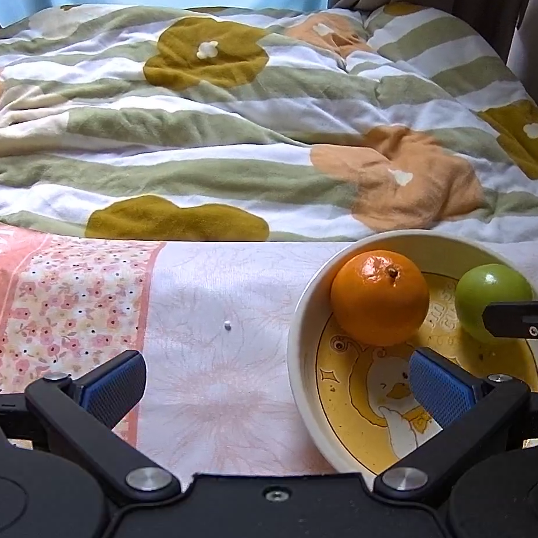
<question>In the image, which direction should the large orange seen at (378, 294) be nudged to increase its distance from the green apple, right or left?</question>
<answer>left</answer>
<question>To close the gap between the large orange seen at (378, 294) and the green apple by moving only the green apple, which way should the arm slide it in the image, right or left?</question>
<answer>left</answer>
